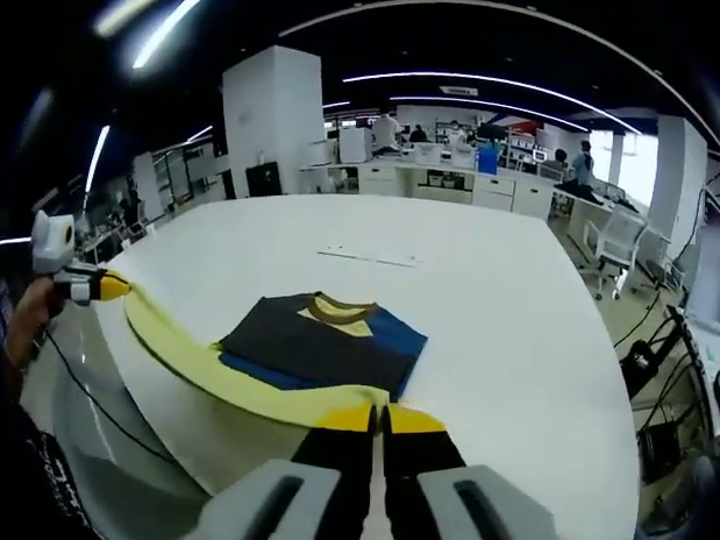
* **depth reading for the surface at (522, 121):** 4.43m
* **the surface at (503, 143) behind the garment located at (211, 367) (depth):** 4.49m
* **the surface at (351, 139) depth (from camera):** 2.33m
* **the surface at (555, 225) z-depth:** 3.02m
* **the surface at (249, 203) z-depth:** 1.35m
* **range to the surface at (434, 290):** 0.48m
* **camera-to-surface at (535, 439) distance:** 0.19m
